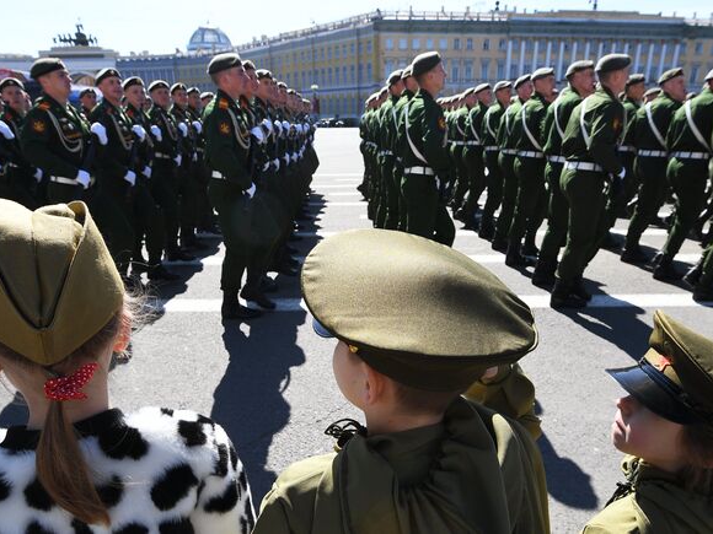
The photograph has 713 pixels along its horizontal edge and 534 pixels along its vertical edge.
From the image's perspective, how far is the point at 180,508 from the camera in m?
1.11

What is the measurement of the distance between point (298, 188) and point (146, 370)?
493cm

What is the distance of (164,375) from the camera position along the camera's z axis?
386cm

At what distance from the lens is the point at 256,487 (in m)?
2.66

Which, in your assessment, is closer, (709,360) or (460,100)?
(709,360)

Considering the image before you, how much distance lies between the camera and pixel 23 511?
1.00m

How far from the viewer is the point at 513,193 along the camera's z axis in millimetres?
7271

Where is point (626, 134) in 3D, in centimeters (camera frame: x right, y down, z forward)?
(369, -181, 684)

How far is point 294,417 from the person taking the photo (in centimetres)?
327

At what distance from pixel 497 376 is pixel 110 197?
15.6 feet

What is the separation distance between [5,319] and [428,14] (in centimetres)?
7814

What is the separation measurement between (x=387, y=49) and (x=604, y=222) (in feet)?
230

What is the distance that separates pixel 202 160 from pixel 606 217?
609 centimetres

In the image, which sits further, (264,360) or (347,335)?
(264,360)

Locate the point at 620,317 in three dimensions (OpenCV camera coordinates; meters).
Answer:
(2.53, 0.48, 4.81)

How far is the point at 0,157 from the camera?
617 cm

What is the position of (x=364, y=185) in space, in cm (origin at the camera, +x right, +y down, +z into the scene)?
(20, -195, 1219)

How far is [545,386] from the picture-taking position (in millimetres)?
3595

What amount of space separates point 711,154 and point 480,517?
20.0ft

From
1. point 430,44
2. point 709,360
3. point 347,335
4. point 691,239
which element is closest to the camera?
point 347,335

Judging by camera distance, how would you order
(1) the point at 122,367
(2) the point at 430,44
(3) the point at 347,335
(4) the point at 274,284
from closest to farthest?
(3) the point at 347,335 → (1) the point at 122,367 → (4) the point at 274,284 → (2) the point at 430,44

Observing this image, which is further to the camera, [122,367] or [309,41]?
[309,41]

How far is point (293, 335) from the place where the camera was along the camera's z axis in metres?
4.54
